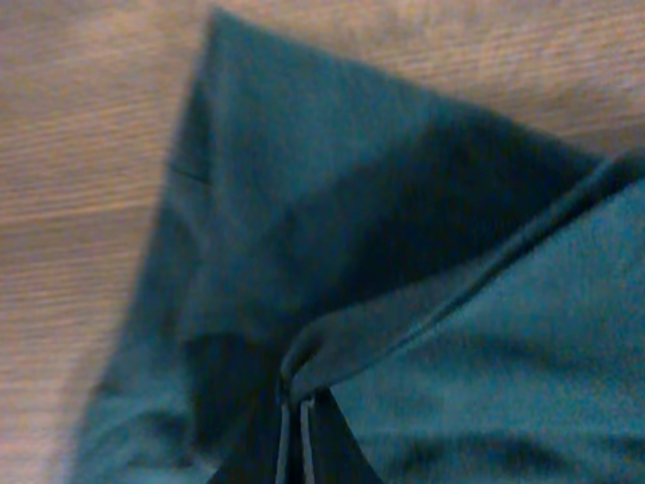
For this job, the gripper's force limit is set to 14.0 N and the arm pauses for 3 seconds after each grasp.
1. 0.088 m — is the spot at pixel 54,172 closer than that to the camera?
nope
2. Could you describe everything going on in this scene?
A dark teal piece of fabric lies folded and rumpled on a brown wooden-looking surface. The dark tips of a gripper reach in from the bottom edge, right where a fold of the cloth bunches up. The image is somewhat blurry.
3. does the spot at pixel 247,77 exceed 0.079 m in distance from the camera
yep
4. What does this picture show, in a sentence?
It shows a gripper at a bunched fold of dark teal cloth on a brown wood-grained surface.
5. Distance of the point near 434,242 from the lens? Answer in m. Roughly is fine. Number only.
0.13
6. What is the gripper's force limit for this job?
The gripper's force limit is 14.0 N.
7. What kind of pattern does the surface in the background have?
Streaky wood grain
